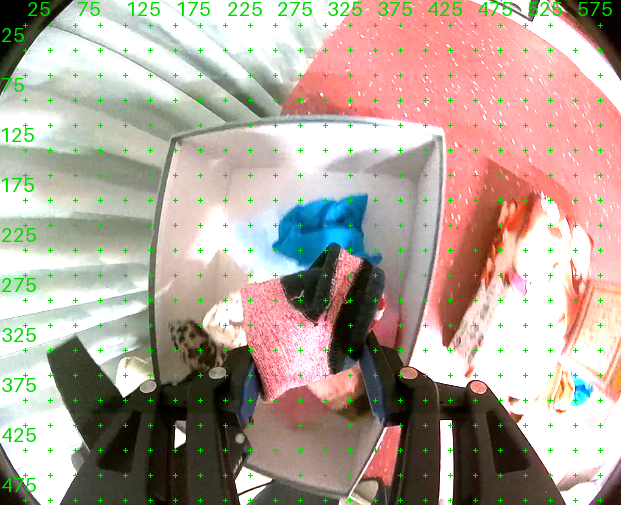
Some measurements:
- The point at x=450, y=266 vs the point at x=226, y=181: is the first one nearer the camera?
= Yes.
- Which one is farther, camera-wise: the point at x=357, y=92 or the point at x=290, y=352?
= point at x=357, y=92
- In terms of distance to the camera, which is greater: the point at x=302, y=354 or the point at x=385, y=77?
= point at x=385, y=77
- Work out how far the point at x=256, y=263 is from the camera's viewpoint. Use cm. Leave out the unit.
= 23.8
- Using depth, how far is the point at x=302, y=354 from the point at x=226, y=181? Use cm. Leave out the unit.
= 21.5
